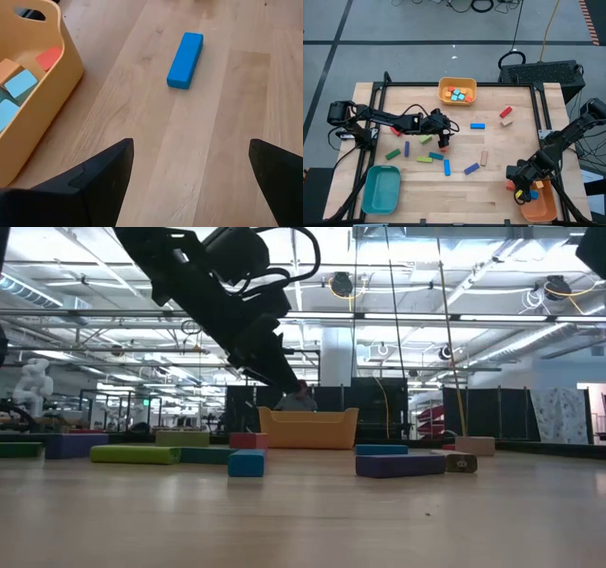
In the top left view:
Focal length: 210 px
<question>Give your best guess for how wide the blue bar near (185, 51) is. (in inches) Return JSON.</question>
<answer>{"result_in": 1.0}</answer>
